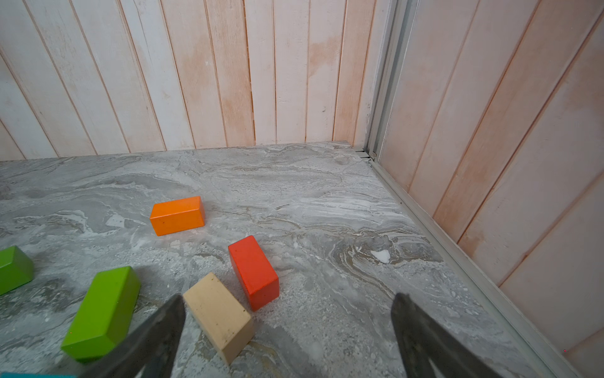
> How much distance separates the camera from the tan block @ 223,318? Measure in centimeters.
Estimated at 16.6 cm.
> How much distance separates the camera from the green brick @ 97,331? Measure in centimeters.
Estimated at 16.3 cm.
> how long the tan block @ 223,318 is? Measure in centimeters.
I'd put the tan block @ 223,318 at 6.4 cm.
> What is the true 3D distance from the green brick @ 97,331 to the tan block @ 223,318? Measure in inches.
Around 3.8 in, point to point.
